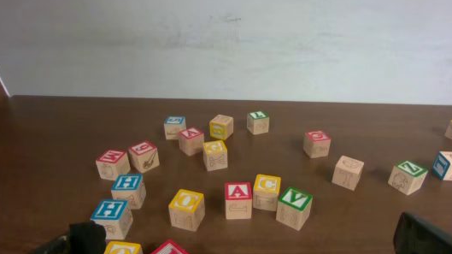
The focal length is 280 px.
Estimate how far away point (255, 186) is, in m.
0.329
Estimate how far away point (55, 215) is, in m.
0.326
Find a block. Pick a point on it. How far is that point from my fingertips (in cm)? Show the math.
Where the fingertips would meet: pixel (238, 235), depth ≈ 9.5 cm
Block: pixel (186, 205), depth ≈ 29.9 cm
Forward = object depth - fingertip depth = 29.9 - 9.5 = 20.4 cm
Right of the fingertips ≈ -5.8 cm
Down from the fingertips ≈ 4.1 cm
Distance = sqrt(forward^2 + right^2 + down^2) = sqrt(20.4^2 + (-5.8)^2 + 4.1^2) = 21.6 cm
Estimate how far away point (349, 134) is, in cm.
49.9
